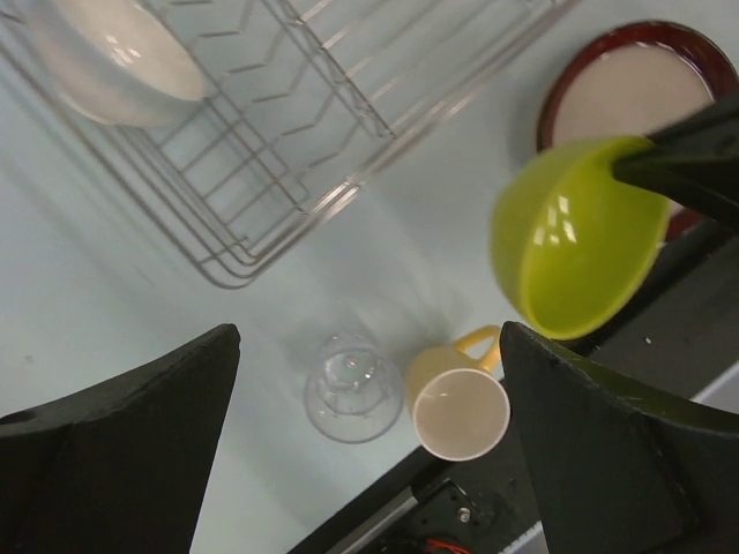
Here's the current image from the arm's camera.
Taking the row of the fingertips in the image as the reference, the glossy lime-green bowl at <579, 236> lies above it.
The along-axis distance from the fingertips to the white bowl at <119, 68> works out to 20.4 centimetres.
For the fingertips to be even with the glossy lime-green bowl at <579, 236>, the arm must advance 11.4 centimetres.
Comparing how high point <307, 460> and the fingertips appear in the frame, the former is lower.
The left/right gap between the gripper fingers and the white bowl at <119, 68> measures 16.0 centimetres to the left.
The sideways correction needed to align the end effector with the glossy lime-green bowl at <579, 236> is 13.2 centimetres to the right.
